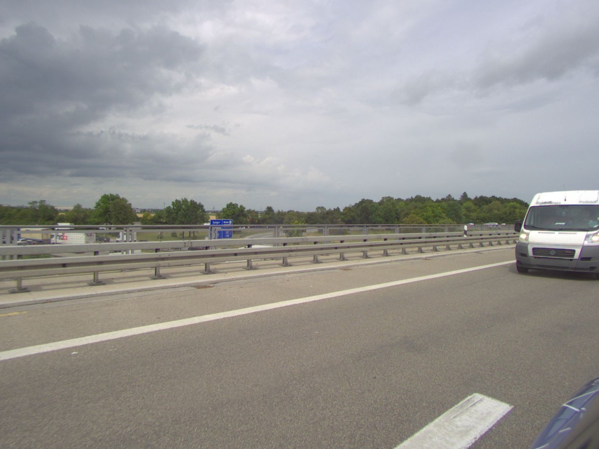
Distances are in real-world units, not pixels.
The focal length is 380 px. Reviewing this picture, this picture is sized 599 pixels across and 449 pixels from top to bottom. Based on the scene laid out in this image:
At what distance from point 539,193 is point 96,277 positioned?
1295 cm

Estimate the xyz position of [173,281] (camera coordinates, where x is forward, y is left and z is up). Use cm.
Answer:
(819, 280, -121)

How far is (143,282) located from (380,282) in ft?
17.8

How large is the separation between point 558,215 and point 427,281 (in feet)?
19.6

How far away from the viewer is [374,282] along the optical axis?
9088 mm

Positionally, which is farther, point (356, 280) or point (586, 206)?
point (586, 206)

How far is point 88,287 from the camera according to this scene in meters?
7.17

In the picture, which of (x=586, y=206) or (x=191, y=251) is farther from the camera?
(x=586, y=206)

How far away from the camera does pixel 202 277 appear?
8820 mm

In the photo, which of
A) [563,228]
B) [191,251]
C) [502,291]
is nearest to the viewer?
[502,291]

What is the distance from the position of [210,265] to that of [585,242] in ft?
32.4

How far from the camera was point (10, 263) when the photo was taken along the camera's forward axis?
628 centimetres

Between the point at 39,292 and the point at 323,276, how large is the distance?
6303 millimetres

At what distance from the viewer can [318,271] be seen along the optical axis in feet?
35.2

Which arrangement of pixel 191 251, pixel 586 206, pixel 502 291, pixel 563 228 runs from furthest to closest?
pixel 586 206
pixel 563 228
pixel 191 251
pixel 502 291

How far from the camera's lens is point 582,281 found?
9.64m

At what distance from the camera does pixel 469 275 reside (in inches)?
419

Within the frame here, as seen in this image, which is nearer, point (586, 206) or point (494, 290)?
point (494, 290)

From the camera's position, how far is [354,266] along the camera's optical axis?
12.1 meters

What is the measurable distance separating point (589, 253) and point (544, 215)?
2779 mm

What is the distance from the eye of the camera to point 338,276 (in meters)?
9.88

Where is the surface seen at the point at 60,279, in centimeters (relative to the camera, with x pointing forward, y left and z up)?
(769, 511, -114)

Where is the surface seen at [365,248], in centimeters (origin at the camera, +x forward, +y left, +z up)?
(1344, -228, -81)
